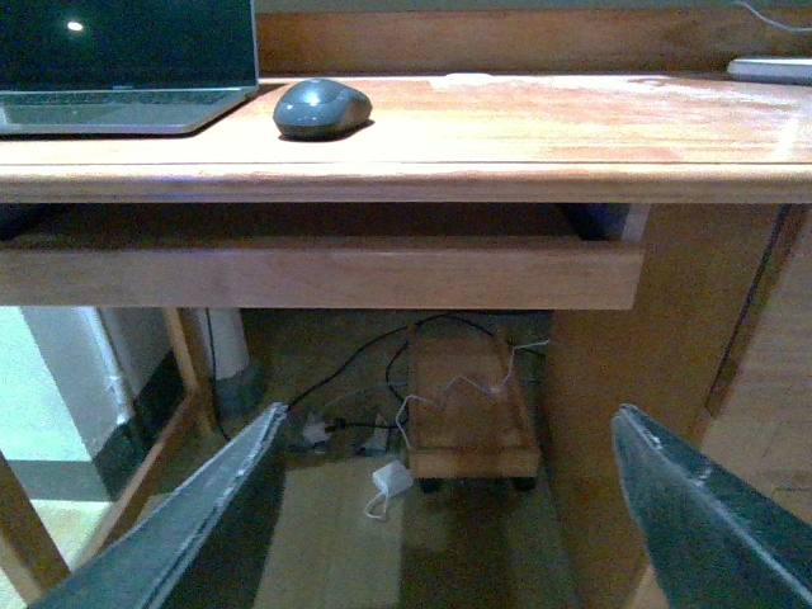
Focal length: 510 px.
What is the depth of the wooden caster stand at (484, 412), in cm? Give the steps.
Actual size ≈ 23.7 cm
Opposite edges: (410, 414), (528, 412)
Apparent size = √((528 - 410)² + (414 - 412)²) = 118 px
Distance = focal length · actual size / apparent size = 510 · 23.7 / 118 = 102.4 cm
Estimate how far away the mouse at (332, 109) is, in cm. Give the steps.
Actual size ≈ 7.5 cm
Opposite edges: (274, 109), (371, 109)
Apparent size = 371 - 274 = 97 px
Distance = focal length · actual size / apparent size = 510 · 7.5 / 97 = 39.4 cm
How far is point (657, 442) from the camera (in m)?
0.086
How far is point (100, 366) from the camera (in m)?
0.910
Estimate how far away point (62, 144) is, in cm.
37.4
